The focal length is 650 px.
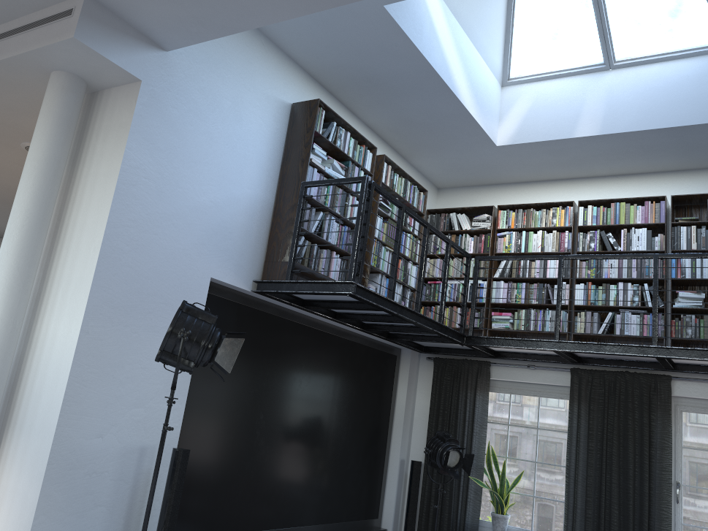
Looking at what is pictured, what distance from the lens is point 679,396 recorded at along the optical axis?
251 inches

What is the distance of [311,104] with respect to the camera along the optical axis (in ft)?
18.1

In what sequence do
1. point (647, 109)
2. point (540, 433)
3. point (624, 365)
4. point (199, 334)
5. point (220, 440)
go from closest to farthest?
point (199, 334) < point (220, 440) < point (647, 109) < point (624, 365) < point (540, 433)

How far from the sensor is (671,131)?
6.02 meters

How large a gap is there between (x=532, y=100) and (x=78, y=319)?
4.96m

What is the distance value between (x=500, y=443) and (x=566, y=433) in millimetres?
719

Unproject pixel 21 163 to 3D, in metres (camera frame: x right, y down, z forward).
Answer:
(-3.28, -1.00, 6.33)

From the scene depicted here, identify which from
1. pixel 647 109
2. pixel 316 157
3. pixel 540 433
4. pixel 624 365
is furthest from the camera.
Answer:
pixel 540 433

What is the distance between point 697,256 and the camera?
5642 millimetres

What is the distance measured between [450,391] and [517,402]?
2.41 ft

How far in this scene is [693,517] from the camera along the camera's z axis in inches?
240

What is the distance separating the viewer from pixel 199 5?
3.86 metres

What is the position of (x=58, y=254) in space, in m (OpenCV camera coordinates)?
(-1.93, -0.07, 4.20)

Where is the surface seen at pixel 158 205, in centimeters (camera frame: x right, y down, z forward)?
(-133, -41, 437)

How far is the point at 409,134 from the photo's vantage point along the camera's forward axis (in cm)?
680

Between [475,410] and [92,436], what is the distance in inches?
173

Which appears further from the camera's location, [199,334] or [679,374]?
[679,374]

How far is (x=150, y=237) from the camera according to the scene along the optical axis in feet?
14.2

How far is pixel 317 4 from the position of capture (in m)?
3.70

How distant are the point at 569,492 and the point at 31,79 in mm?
5966

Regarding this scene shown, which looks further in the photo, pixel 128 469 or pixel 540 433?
pixel 540 433

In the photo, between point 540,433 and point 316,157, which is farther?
point 540,433

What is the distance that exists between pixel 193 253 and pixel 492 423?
4.17 meters
